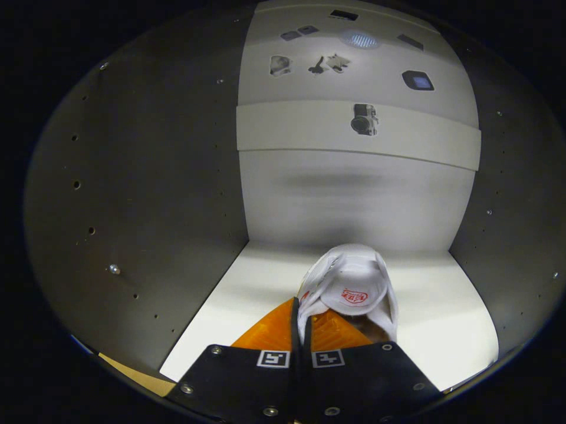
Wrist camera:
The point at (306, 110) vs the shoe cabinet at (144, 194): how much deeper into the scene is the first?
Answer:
0.085 m.
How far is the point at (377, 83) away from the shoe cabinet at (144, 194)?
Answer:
0.270 m.
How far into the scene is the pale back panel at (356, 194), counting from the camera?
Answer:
0.226 m.
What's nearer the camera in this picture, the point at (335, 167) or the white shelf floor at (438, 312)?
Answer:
The white shelf floor at (438, 312).
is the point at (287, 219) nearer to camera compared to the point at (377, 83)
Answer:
No.
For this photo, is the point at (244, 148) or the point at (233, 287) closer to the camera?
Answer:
The point at (233, 287).
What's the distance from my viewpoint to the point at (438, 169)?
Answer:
0.179 m.
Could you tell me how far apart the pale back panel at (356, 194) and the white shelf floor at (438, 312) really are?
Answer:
0.192 m.
